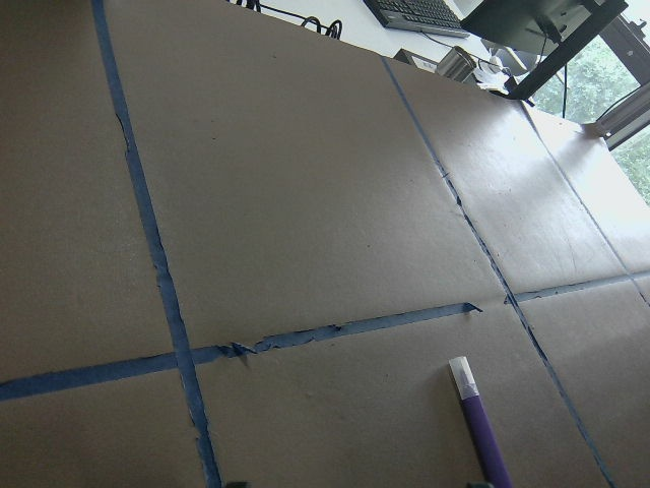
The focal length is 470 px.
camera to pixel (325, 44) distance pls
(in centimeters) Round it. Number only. 61
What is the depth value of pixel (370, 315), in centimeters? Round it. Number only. 40
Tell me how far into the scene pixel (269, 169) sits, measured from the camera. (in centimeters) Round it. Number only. 42
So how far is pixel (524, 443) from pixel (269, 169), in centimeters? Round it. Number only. 34
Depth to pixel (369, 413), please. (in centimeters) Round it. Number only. 34
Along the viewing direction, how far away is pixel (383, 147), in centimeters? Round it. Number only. 56
